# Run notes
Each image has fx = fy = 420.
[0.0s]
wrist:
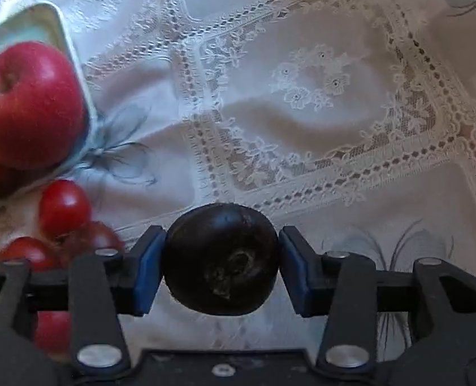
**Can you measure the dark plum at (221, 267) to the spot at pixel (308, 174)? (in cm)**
10.2 centimetres.

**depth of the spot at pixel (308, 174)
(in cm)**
21.2 centimetres.

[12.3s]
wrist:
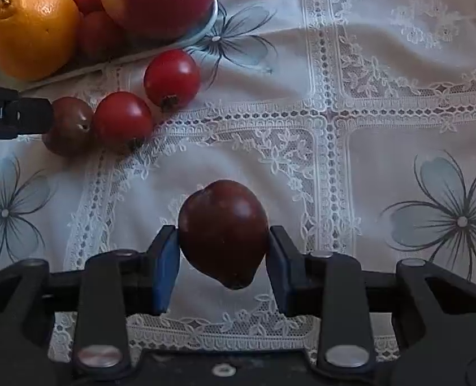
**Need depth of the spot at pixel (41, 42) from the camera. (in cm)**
23.4 centimetres.

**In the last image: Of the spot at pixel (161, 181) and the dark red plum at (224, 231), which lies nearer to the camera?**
The dark red plum at (224, 231).

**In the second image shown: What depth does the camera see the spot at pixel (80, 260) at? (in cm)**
22.0 centimetres.

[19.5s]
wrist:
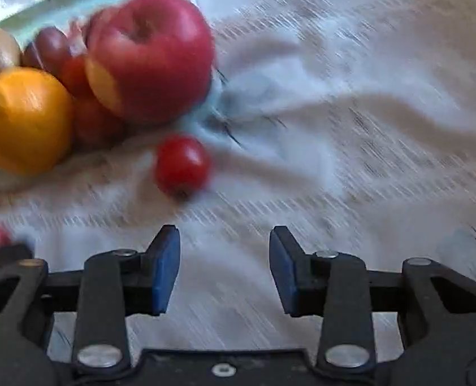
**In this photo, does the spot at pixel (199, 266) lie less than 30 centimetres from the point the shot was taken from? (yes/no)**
Yes.

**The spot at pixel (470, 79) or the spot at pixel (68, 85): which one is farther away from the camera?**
The spot at pixel (68, 85).

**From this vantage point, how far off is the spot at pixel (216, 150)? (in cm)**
24.3 centimetres.

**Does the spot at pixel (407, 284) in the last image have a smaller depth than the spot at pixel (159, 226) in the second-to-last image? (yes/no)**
Yes.

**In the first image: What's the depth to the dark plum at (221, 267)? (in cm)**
12.4 centimetres.

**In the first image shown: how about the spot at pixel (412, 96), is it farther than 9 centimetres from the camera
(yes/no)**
Yes.

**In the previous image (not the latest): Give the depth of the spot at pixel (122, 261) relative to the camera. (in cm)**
9.7 centimetres.

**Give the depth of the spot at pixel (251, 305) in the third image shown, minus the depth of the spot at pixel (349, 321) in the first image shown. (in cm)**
13.9 centimetres.

